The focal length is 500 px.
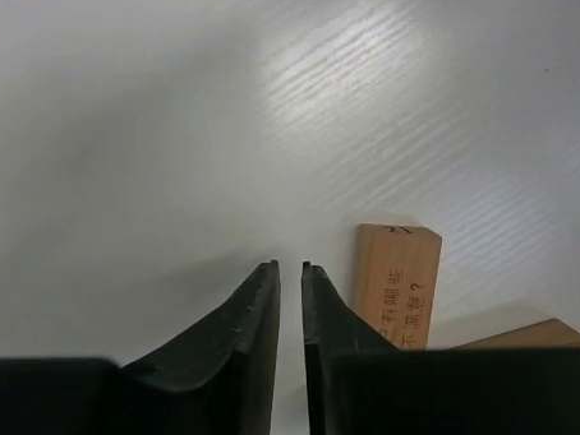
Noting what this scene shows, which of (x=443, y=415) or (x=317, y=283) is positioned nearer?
(x=443, y=415)

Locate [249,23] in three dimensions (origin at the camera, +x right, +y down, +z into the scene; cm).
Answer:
(-1.2, -5.8, 14.9)

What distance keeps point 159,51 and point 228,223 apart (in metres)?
0.06

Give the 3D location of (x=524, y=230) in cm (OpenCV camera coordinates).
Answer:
(8.5, 0.5, 17.6)

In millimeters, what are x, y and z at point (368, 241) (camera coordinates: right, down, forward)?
(25, 8, 159)

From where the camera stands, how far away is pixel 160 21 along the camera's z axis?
0.480ft

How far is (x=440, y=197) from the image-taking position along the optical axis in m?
0.17

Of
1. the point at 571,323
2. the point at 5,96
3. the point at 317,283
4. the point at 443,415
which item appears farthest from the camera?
the point at 571,323

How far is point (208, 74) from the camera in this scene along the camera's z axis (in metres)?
0.15

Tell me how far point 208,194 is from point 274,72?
4.3 centimetres

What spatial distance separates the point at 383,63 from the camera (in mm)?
157

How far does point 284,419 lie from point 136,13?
0.14m

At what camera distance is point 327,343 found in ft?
0.28

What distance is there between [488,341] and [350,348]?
0.12 metres

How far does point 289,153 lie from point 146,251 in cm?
5.5

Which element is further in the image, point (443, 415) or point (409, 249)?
point (409, 249)

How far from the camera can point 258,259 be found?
16.7cm

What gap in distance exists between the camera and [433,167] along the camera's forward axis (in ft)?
0.55

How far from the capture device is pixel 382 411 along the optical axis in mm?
36

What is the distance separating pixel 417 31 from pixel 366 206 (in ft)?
0.19

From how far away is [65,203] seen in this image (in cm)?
15.5

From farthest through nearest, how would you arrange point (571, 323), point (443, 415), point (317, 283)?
point (571, 323) > point (317, 283) > point (443, 415)

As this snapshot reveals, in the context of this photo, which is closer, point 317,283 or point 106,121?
point 317,283
